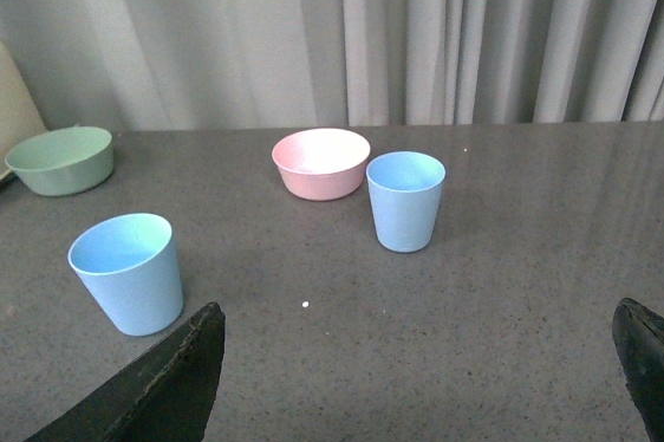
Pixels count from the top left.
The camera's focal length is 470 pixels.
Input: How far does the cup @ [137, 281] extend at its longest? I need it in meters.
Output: 0.102
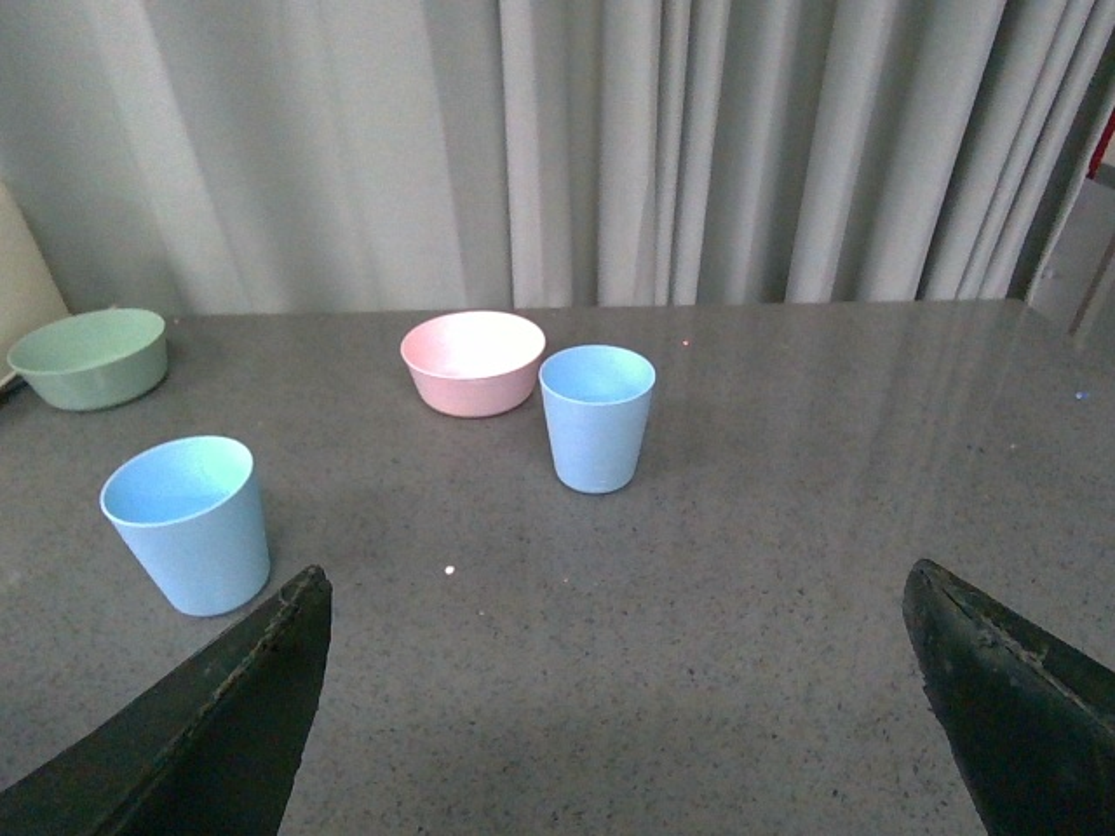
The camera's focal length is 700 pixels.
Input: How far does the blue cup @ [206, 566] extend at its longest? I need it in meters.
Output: 0.102
